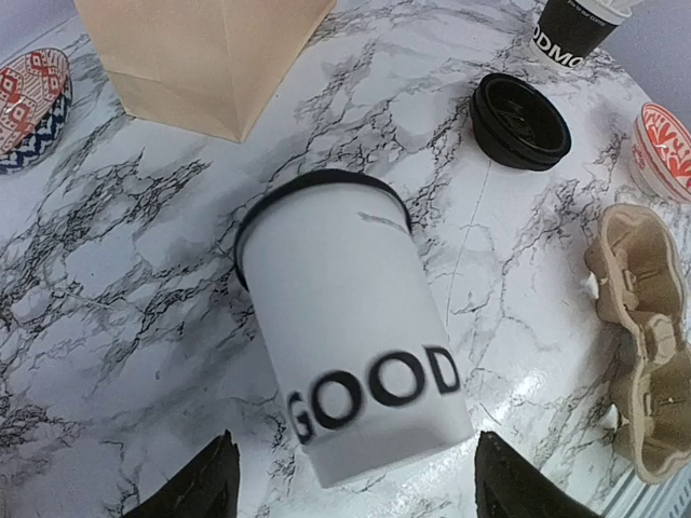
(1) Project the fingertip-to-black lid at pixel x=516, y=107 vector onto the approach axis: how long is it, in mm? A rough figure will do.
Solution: Approximately 237 millimetres.
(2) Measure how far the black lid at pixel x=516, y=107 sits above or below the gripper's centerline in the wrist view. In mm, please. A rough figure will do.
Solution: Roughly 98 millimetres up.
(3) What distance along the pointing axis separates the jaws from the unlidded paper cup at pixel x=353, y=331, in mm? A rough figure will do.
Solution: Close to 38 millimetres.
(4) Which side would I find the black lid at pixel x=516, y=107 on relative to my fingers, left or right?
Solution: From what I can see, right.
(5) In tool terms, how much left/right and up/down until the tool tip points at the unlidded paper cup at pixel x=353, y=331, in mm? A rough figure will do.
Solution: Roughly 1 millimetre left and 17 millimetres up.
